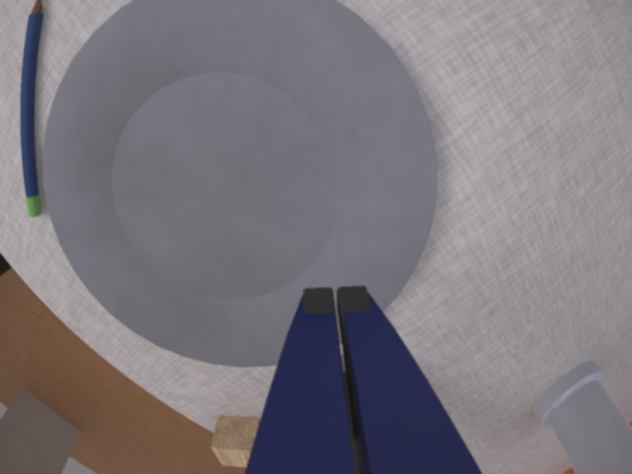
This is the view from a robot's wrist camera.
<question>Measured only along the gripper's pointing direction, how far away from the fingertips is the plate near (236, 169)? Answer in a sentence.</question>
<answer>Moving straight along its axis, the tool tip reaches the level of the plate near (236, 169) after 6.7 cm.</answer>
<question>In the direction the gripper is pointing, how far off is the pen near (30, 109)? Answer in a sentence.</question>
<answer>Along the gripper's pointing direction, the pen near (30, 109) lies ahead of the fingertips by 6.6 cm.</answer>
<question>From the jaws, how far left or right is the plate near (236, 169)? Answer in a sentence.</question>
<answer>The sideways correction needed to align the end effector with the plate near (236, 169) is 3.9 cm to the left.</answer>
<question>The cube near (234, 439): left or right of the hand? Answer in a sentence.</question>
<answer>Relative to the end effector, the cube near (234, 439) falls on the left.</answer>
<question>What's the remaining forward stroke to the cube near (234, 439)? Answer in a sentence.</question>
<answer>The forward offset of the cube near (234, 439) from the gripper's fingertips along the gripper's axis is 4.7 cm.</answer>
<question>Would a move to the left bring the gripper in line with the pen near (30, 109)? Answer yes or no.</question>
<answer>Yes</answer>
